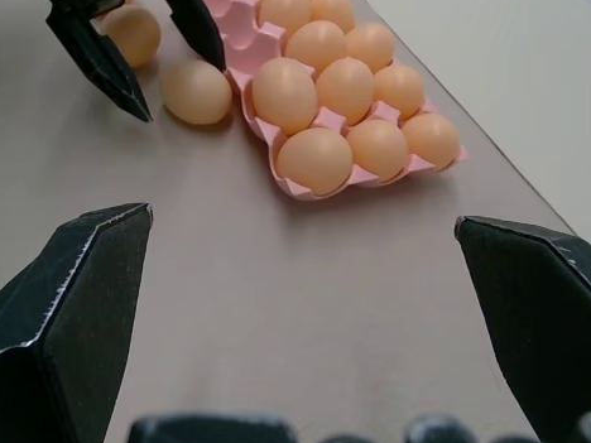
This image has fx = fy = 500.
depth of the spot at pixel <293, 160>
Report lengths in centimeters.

28.0 cm

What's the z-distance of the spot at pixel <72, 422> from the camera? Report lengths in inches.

2.5 in

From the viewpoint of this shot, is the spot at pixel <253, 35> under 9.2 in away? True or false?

false

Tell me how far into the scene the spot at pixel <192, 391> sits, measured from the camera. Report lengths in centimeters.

21.9 cm

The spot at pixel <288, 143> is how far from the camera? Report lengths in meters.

0.283 m

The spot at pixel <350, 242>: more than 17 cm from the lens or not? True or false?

true

